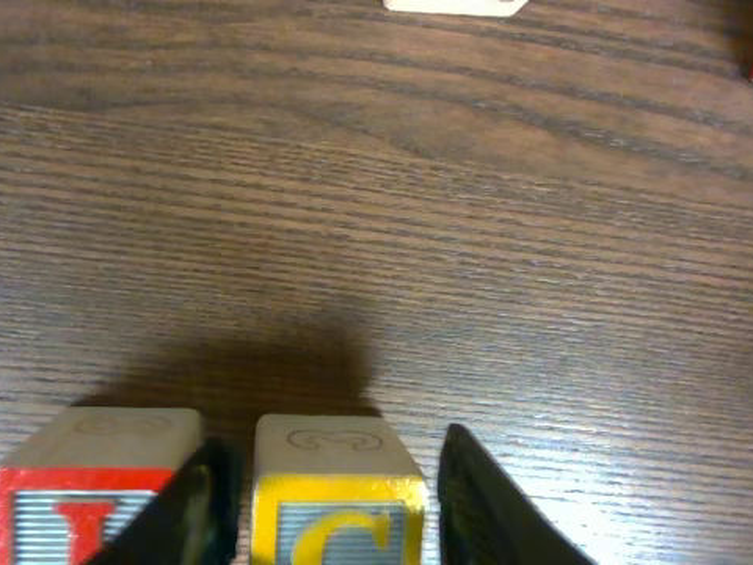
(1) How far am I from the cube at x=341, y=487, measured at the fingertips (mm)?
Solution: 16 mm.
